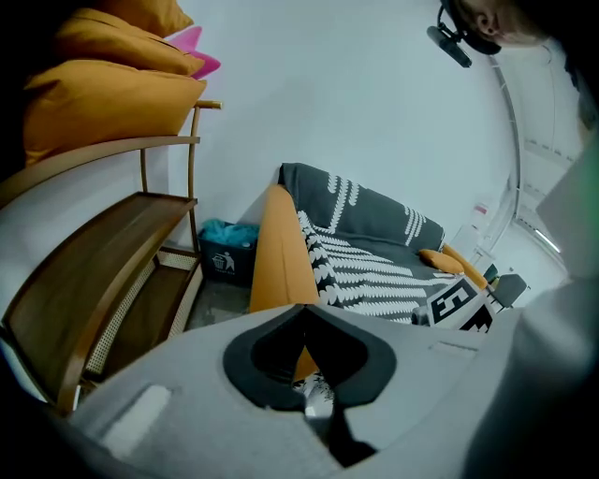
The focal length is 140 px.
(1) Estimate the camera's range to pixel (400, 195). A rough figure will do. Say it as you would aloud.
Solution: Seventy-seven centimetres
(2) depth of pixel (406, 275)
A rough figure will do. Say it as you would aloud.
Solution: Fifty-seven centimetres
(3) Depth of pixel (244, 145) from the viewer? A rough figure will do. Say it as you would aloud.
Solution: Fifty-two centimetres
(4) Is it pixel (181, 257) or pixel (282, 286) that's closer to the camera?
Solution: Pixel (282, 286)
